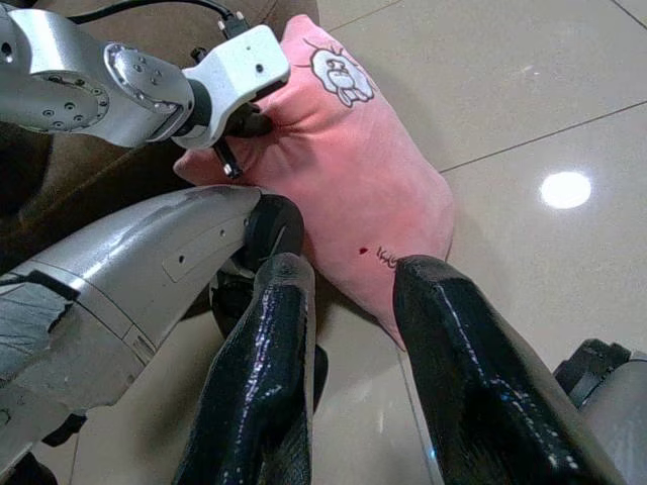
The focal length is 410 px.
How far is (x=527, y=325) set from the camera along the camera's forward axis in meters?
0.534

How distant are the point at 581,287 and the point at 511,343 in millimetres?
564

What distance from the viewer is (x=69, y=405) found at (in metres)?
0.225

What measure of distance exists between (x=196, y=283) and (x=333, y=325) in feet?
1.153

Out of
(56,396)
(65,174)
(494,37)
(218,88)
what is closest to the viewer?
(56,396)

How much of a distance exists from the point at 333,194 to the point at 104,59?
0.257 meters

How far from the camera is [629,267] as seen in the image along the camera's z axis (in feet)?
1.723

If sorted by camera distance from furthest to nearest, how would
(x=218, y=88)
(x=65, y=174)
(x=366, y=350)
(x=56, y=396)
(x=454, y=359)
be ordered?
(x=366, y=350), (x=65, y=174), (x=218, y=88), (x=56, y=396), (x=454, y=359)

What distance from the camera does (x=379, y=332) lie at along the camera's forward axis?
1.984 ft

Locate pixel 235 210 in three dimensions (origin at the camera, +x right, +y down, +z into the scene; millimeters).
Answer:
(-79, -24, 365)

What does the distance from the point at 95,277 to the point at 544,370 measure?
0.240 meters

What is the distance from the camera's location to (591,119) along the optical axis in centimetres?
64.7

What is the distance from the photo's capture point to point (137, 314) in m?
0.259

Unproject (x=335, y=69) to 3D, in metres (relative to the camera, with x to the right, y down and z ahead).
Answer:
(0.012, -0.188, 0.457)

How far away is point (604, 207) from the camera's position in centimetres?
57.5

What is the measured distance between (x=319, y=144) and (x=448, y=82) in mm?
460

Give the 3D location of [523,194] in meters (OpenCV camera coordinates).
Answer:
(0.305, -0.066, 0.625)

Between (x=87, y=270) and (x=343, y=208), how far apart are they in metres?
0.278

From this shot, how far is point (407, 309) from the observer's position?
0.294ft

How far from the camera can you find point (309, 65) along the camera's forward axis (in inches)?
17.47

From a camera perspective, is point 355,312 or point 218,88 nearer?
point 218,88

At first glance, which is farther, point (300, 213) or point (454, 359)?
point (300, 213)

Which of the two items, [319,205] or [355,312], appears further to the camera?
[355,312]
